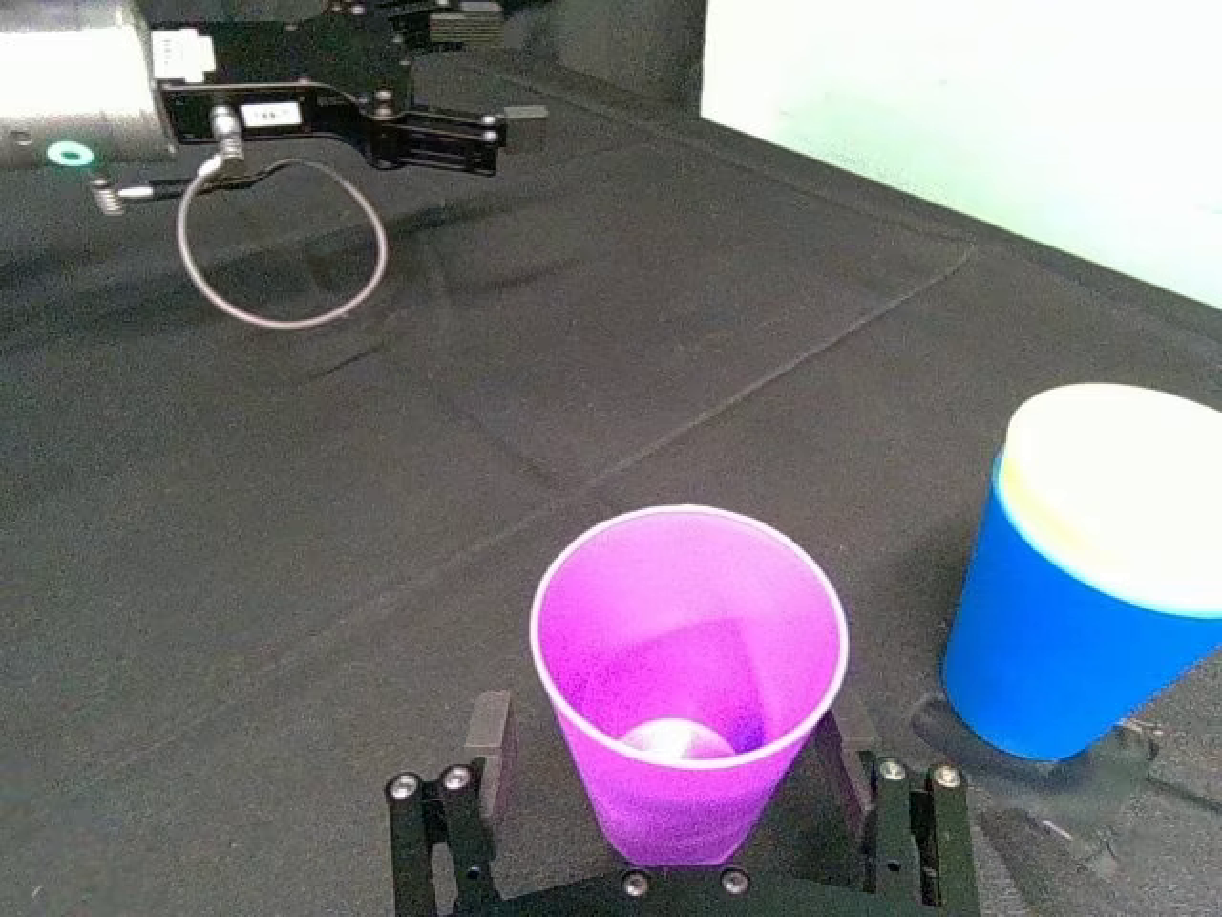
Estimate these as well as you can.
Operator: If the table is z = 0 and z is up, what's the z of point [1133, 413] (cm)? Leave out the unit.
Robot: 9.5
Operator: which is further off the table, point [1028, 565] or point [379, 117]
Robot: point [379, 117]
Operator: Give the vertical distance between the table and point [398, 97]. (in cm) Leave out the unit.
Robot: 11.4
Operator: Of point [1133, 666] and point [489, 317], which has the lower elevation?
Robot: point [489, 317]
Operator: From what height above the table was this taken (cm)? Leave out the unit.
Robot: 21.0
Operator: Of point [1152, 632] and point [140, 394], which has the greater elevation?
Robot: point [1152, 632]
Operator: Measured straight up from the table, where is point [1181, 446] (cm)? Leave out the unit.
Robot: 9.5
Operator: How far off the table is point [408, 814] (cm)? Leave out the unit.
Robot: 7.7
